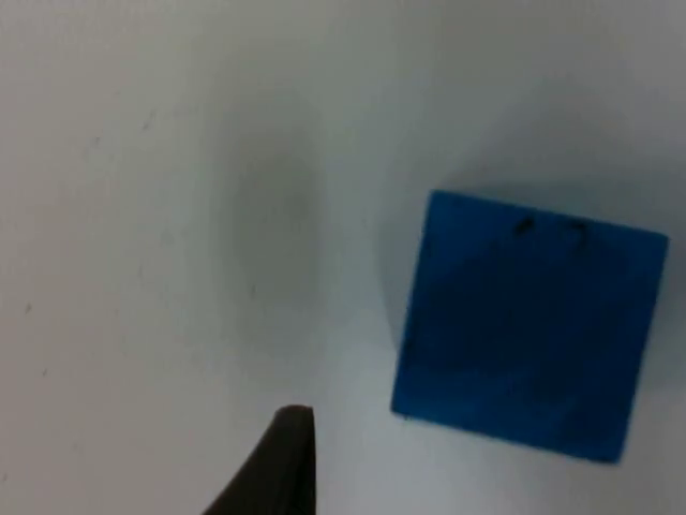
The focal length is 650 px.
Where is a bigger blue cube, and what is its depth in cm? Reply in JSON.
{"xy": [531, 325], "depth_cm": 12.9}
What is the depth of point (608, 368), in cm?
12.7
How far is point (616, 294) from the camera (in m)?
0.127
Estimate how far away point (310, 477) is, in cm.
10.4
